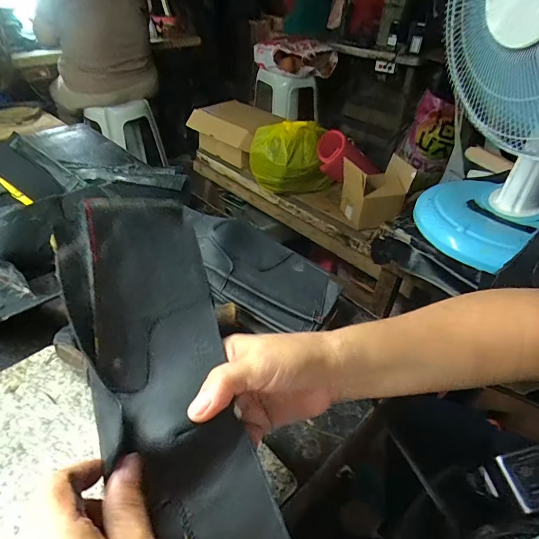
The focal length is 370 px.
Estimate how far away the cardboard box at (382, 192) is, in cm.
106.1
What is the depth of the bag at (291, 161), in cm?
117.1
